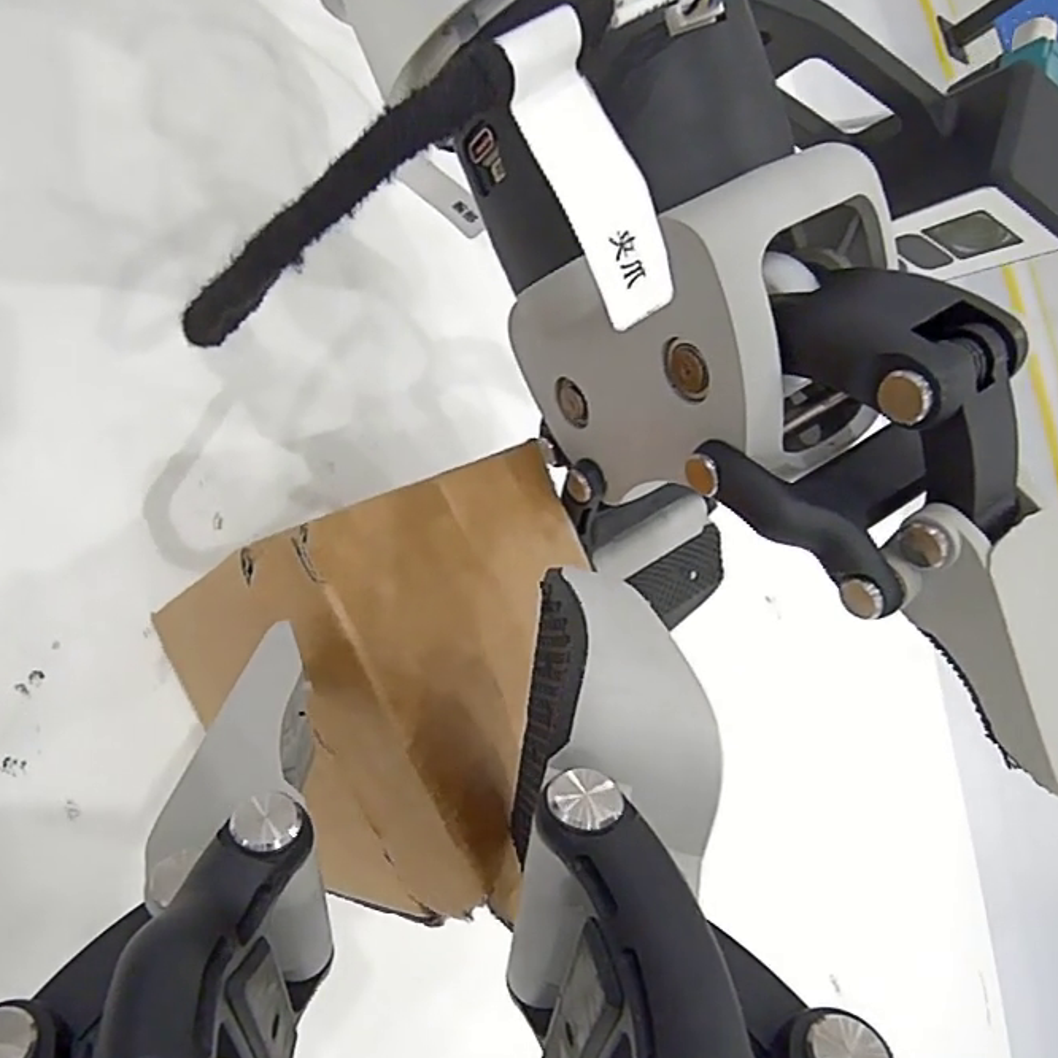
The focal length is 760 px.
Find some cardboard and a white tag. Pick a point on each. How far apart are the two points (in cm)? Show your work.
Cardboard: at (409, 596), depth ≈ 14.8 cm
White tag: at (606, 200), depth ≈ 9.3 cm
Difference across the image ≈ 5.6 cm
Depth difference = 14.8 − 9.3 = 5.5 cm
Distance = √(difference across the image² + depth difference²) = √(5.6² + 5.5²) = 7.8 cm
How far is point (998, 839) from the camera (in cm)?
172.7
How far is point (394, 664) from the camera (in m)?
0.141
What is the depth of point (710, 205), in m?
0.116
